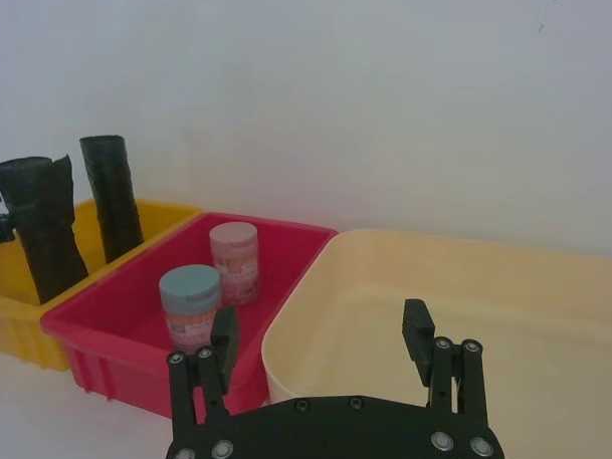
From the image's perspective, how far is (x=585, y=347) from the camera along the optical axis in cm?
35.6

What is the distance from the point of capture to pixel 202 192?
55.7cm

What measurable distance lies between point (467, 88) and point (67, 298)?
414mm

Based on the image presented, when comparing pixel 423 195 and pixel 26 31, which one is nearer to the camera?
pixel 423 195

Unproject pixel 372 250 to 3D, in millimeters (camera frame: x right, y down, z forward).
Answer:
(72, 23, 431)

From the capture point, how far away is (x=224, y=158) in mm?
526

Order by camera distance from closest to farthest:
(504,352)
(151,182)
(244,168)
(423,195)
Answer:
(504,352), (423,195), (244,168), (151,182)

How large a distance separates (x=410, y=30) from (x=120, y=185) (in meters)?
0.345

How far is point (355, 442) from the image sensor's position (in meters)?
0.102

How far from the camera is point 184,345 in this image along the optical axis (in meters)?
0.324

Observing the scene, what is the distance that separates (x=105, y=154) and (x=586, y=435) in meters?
0.489

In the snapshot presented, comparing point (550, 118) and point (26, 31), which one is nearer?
point (550, 118)

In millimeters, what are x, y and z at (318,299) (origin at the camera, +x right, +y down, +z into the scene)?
(11, 66, 370)

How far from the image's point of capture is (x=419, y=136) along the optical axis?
432mm

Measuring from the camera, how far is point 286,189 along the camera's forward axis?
0.519m

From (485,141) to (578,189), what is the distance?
0.101 meters

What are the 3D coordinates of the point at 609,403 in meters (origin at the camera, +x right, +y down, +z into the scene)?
(0.236, 0.135, 0.303)

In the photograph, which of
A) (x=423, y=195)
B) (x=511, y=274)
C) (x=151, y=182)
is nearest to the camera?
(x=511, y=274)

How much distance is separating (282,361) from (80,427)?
0.517 ft

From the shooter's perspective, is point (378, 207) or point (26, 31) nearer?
point (378, 207)

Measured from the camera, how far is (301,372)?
32.9 centimetres

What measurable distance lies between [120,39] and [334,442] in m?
0.561

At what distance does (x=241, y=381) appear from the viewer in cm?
24.8
